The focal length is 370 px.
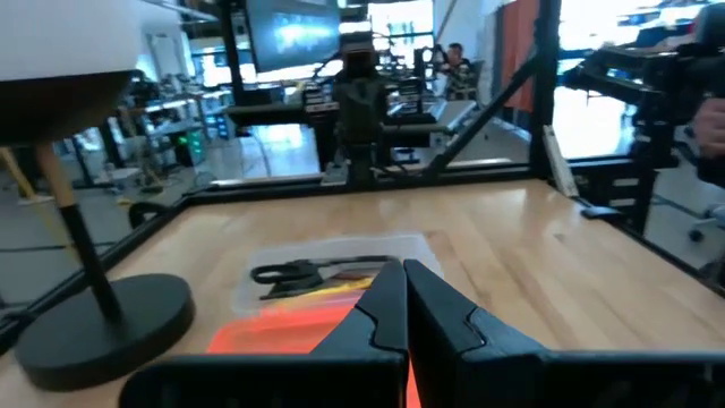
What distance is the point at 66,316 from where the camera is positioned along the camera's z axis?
1.252 ft

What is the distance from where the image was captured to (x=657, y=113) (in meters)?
0.73

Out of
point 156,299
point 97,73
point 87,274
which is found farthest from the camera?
point 156,299

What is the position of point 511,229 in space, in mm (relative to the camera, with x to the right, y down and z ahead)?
(216, 31, 543)

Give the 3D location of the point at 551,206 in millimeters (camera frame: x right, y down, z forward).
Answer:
(311, -3, 612)

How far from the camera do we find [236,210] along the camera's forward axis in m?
0.73

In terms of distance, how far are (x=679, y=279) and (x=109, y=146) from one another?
176.14 inches

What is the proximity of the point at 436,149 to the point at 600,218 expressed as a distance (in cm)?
55.8

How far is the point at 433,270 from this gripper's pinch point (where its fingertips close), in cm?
34.6

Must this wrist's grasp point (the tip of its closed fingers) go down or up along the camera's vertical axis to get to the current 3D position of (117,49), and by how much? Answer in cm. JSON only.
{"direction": "up", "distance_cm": 15.0}

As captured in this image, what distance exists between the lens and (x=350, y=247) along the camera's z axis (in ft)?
1.52

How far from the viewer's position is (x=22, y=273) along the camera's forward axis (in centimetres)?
236.6

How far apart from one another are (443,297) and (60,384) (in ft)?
1.30

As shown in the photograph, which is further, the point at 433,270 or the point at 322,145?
the point at 322,145

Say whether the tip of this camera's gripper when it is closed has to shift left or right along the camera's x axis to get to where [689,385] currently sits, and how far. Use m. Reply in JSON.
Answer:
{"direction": "right", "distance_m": 0.022}

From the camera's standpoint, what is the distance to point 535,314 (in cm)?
36.6

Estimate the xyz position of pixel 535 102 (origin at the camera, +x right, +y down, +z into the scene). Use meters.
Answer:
(0.329, -0.205, 0.708)

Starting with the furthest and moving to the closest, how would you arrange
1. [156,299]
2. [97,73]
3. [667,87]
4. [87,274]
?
1. [667,87]
2. [156,299]
3. [87,274]
4. [97,73]

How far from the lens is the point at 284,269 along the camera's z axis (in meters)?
0.44

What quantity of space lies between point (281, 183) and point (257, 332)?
508 mm

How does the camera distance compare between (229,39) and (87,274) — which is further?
(229,39)

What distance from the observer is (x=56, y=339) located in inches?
13.78

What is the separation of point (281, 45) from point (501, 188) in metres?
0.92

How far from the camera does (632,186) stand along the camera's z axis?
0.74 meters

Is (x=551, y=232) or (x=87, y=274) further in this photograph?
(x=551, y=232)

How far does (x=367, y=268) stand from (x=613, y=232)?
1.148 feet

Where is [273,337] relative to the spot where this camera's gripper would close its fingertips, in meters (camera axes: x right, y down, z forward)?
(-0.098, 0.104, 0.239)
